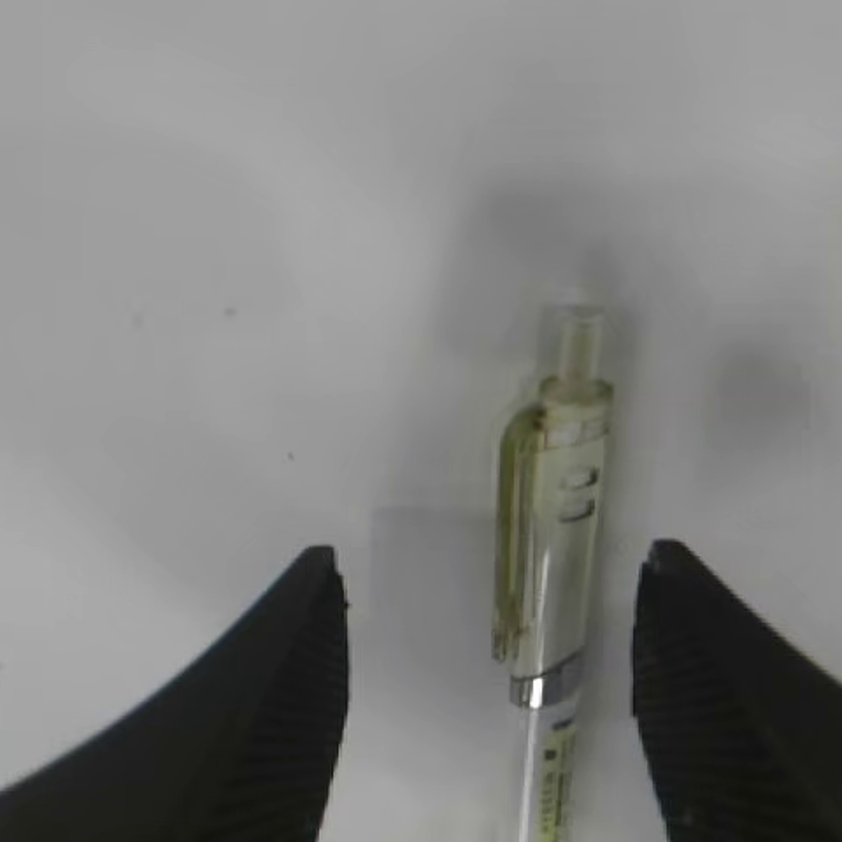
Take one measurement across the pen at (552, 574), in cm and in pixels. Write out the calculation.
Real size ≈ 1.4 cm
Edge pixels: (497, 569), (589, 578)
Size in pixels = √((589 − 497)² + (578 − 569)²) = 92 px
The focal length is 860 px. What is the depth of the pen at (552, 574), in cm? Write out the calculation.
Depth = focal length × real size ÷ size in pixels = 860 × 1.4 ÷ 92 = 13.1 cm
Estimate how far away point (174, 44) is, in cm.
11.6
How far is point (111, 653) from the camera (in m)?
0.15
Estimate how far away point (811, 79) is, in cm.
11.3
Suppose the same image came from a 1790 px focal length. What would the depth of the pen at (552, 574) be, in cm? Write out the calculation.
Depth = focal length × real size ÷ size in pixels = 1790 × 1.4 ÷ 92 = 27.2 cm
